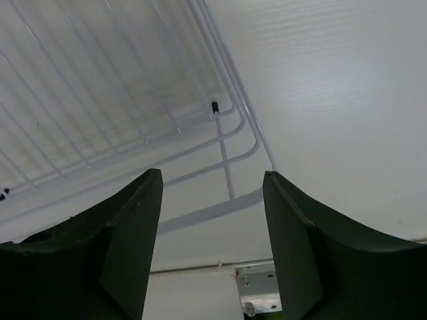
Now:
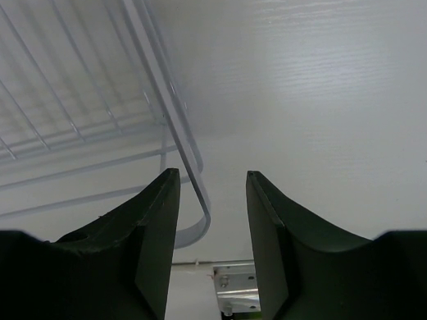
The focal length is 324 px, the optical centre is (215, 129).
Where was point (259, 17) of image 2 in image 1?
[263, 40]
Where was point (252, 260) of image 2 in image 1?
[271, 259]
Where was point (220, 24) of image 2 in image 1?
[231, 48]
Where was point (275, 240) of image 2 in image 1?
on the gripper
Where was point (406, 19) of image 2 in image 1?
[384, 34]
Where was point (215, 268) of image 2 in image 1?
[236, 269]
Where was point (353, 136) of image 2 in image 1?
[351, 136]
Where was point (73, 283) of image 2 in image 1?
on the gripper
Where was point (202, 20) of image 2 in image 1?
[216, 46]
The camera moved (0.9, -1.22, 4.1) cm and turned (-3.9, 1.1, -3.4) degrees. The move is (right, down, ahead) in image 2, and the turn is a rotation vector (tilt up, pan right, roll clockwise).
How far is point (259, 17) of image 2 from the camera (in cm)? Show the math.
In image 1: (263, 40)
Lens distortion: small
Without the rotation = (263, 40) rotated by (3.9, -1.1, 3.4) degrees = (264, 19)
Disparity in x = 264 − 259 = 5 px, too small to triangulate
Estimated depth ≈ 20.8 cm
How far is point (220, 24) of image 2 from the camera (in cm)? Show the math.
In image 1: (231, 48)
Lens distortion: small
Without the rotation = (231, 48) rotated by (3.9, -1.1, 3.4) degrees = (231, 25)
Disparity in x = 231 − 220 = 11 px
Pixels from centre = 231 − 215 = 16 px
Depth = (focal length × move right − pixels from centre × move ahead) ÷ disparity = (324 × 0.9 − 16 × 4.1) ÷ 11 = (291.6 − 65.6) ÷ 11 = 226 ÷ 11 = 20.5 cm
